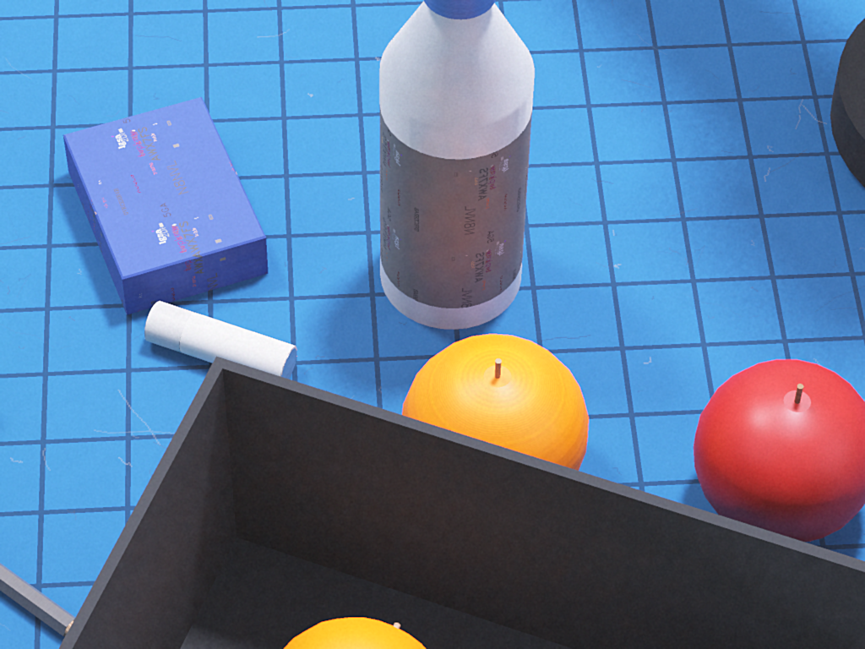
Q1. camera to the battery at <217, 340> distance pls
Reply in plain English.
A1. Depth: 44.3 inches.

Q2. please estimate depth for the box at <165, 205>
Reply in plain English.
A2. Estimated at 45.6 inches.

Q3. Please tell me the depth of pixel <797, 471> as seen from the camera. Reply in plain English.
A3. It's roughly 40.8 inches from the lens.

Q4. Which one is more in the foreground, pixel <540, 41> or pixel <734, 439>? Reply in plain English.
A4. Pixel <734, 439> is closer.

